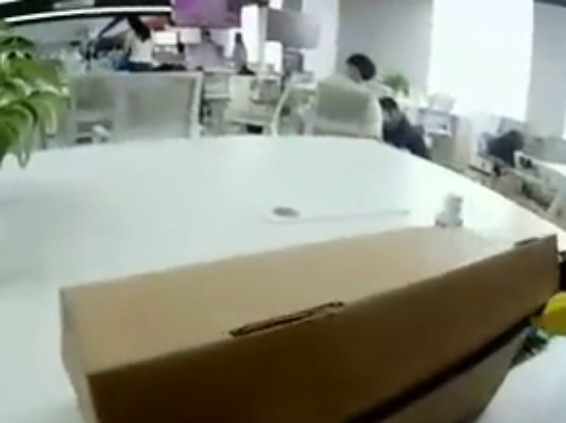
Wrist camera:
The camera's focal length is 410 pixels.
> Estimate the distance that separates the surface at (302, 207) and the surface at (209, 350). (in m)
About 0.560 m.
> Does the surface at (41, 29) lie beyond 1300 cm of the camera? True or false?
false
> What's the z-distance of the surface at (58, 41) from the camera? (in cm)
That's 588.4 cm.
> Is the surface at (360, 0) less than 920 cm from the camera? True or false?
true
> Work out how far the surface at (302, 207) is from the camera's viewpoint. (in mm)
About 657 mm from the camera.
